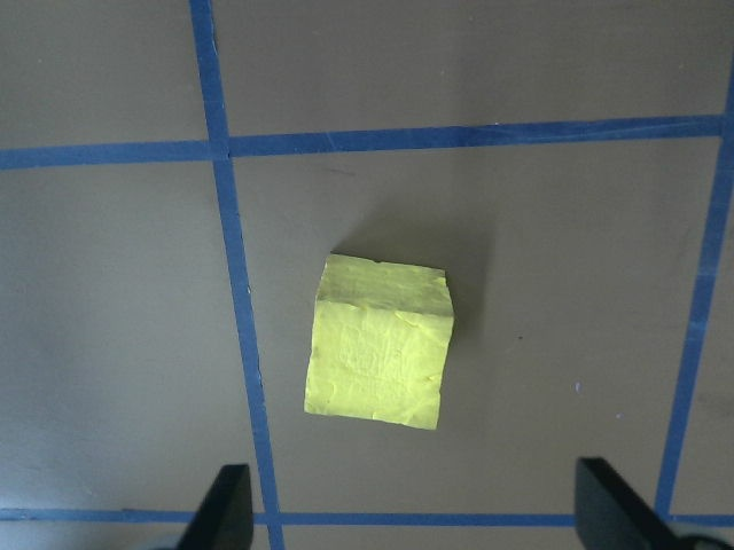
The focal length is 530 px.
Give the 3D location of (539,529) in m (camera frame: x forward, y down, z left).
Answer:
(0.339, 0.164, -0.107)

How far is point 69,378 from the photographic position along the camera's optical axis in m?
0.318

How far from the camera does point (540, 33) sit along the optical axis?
237 millimetres

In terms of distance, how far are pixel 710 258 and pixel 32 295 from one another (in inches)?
14.37

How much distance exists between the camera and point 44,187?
10.86 inches

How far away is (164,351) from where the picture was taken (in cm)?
30.7

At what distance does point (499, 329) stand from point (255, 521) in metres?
0.208

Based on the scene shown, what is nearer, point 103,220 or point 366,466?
point 103,220

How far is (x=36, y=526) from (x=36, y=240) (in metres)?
0.215

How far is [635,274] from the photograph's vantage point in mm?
273

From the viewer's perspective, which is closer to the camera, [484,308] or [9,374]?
[484,308]

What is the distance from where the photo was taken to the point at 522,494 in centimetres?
32.9

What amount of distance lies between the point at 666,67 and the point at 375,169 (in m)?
0.140

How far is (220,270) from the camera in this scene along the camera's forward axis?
0.287 m

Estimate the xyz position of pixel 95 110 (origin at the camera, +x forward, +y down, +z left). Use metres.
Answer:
(0.260, -0.081, 0.136)

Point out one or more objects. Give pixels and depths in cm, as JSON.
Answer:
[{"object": "yellow block", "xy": [381, 356], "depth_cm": 23.4}]

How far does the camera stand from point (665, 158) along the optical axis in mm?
252

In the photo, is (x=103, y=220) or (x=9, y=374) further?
(x=9, y=374)
